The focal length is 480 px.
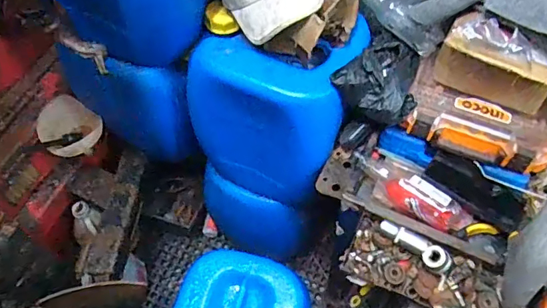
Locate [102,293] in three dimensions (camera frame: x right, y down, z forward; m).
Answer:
(-0.494, 0.405, 1.400)

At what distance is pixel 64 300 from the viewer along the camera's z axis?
1401 millimetres

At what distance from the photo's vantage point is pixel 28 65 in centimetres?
116.1

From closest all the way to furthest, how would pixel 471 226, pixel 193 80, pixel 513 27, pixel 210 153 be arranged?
1. pixel 513 27
2. pixel 471 226
3. pixel 193 80
4. pixel 210 153

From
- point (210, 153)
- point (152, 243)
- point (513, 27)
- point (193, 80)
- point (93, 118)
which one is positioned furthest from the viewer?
point (152, 243)

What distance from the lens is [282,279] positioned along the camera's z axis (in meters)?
1.054

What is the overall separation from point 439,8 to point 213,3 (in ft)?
1.303

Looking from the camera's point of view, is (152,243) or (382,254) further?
(152,243)

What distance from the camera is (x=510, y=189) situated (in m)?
0.832

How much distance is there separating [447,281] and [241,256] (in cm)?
46.3

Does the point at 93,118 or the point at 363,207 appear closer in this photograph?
the point at 363,207

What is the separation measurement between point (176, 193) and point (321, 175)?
74.7 centimetres

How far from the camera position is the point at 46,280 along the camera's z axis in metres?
1.233

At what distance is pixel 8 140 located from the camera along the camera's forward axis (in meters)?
1.135

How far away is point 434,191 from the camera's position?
784 mm

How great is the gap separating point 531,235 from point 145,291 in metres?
1.120

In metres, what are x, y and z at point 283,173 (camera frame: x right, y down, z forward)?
(0.021, 0.041, 1.023)

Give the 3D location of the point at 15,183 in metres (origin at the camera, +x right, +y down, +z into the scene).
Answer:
(-0.616, 0.070, 1.155)

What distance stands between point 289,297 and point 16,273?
2.176 feet

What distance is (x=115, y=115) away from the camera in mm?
1140

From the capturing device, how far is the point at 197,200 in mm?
1516

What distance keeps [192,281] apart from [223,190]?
0.786 ft

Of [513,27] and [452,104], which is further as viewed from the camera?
[452,104]
